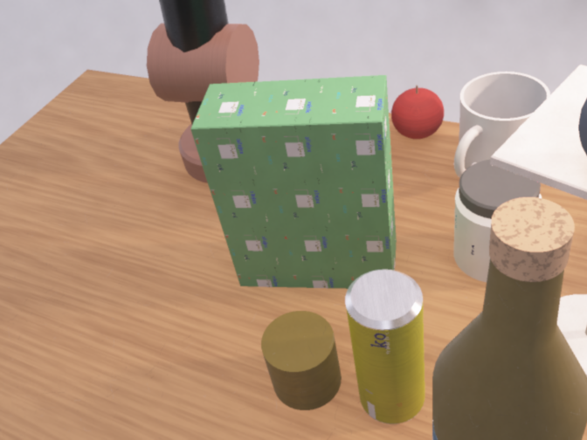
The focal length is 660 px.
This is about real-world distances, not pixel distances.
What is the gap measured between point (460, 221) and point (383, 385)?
176 mm

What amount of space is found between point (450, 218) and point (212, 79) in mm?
286

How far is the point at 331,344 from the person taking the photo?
521 millimetres

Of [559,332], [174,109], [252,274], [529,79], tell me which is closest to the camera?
[559,332]

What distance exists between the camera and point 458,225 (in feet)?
1.947

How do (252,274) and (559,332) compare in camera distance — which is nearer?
(559,332)

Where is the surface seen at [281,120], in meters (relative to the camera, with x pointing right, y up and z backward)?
(-0.009, 0.077, -0.510)

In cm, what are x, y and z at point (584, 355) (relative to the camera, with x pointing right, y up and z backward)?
(23.6, -11.0, -53.8)

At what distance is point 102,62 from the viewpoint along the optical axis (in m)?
2.787

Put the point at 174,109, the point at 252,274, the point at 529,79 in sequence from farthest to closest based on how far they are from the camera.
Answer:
the point at 174,109 → the point at 529,79 → the point at 252,274

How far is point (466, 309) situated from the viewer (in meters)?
0.597

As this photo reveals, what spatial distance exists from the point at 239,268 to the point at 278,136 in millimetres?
171

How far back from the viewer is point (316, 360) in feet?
1.682

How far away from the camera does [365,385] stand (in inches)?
19.67

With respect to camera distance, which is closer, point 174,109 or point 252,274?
point 252,274

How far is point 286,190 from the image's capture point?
1.819ft

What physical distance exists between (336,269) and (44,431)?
29.8 centimetres

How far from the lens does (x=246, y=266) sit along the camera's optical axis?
633mm

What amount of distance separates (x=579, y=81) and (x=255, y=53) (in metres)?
0.376

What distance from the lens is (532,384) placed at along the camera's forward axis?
0.959 ft

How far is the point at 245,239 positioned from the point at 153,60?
23.5cm

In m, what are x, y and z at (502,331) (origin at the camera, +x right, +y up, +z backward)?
(0.090, -0.048, -0.283)

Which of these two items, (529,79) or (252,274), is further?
(529,79)
